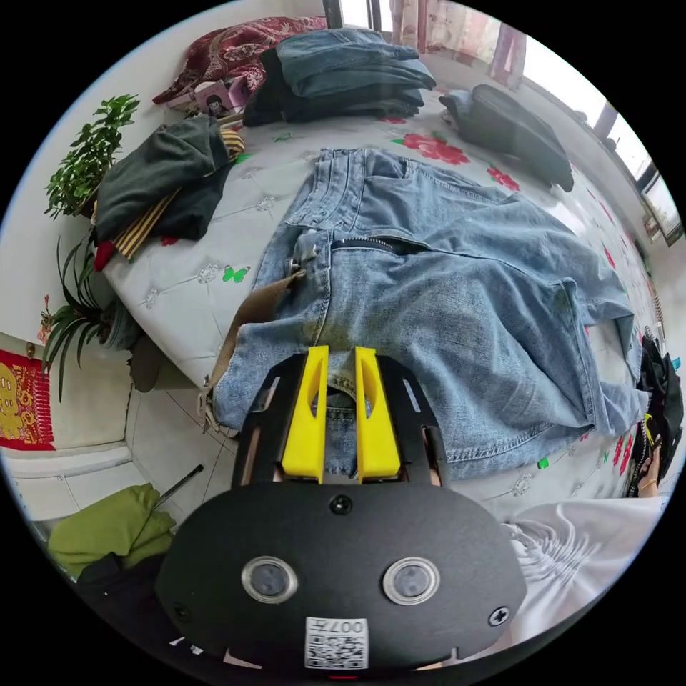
**Report the depth value at point 327,498. [inches] Just the number.**
1.9

**Report the depth value at point 247,231. [inches] Just the number.**
9.8

**Report the depth value at point 229,261. [inches] Just the number.**
9.4

**Report the depth value at point 367,517. [inches] Just the number.**
1.7

**Report the depth value at point 377,459. [inches] Just the number.**
2.5

**Report the depth value at point 421,425. [inches] Just the number.**
3.0

